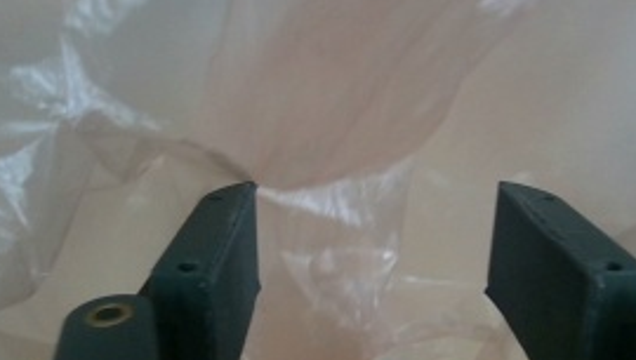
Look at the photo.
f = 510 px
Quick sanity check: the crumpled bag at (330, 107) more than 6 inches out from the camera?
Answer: yes
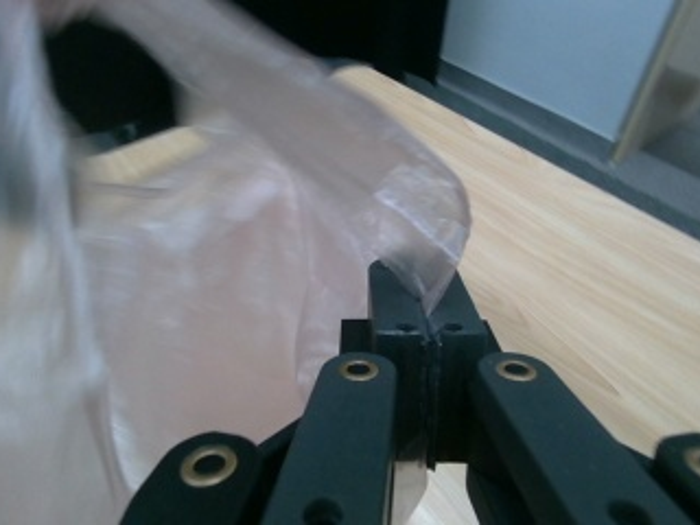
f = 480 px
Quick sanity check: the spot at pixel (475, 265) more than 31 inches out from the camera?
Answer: no
